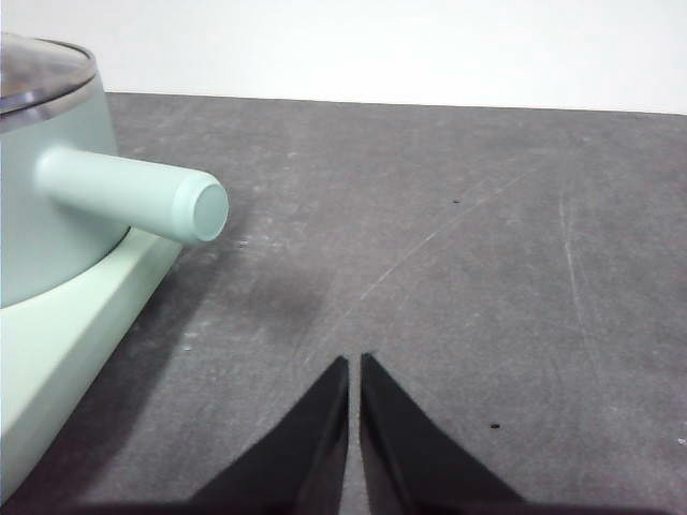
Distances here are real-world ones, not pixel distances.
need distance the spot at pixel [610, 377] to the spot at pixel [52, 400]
approx. 27.9 cm
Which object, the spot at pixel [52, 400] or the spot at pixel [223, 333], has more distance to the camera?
the spot at pixel [223, 333]
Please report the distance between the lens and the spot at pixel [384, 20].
approx. 62.7 cm
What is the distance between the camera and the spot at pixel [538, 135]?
approx. 58.9 cm
